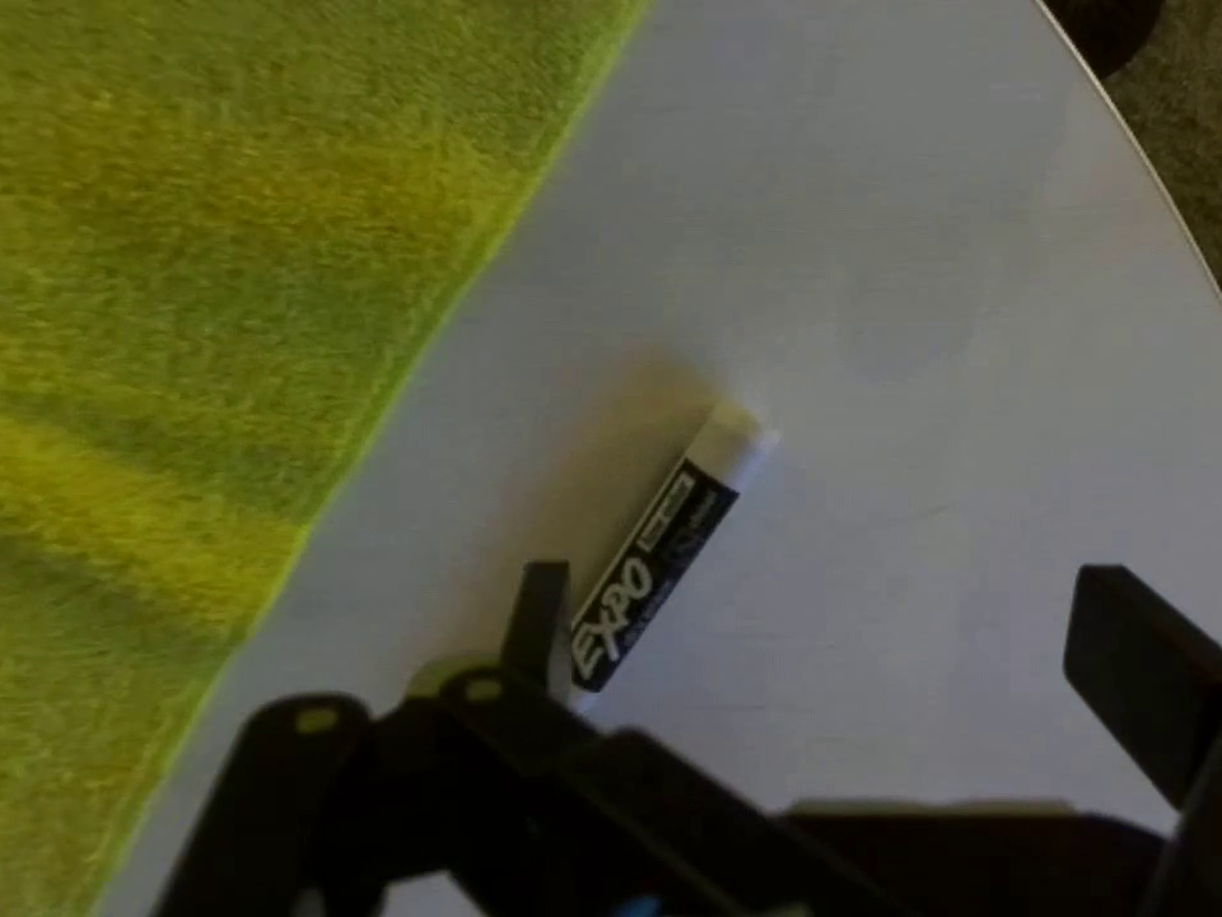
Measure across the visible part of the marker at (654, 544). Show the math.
Physical size ≈ 1.8 cm
Endpoints: (632, 529), (688, 568)
Size in the image = √((688 − 632)² + (568 − 529)²) = 68 px
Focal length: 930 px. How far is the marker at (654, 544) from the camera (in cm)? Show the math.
Distance = focal length × physical size / size in the image = 930 × 1.8 / 68 = 24.6 cm
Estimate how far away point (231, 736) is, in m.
0.238
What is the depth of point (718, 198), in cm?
22.3
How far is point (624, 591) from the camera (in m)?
0.241
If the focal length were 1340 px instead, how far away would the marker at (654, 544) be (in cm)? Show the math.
Distance = focal length × physical size / size in the image = 1340 × 1.8 / 68 = 35.5 cm
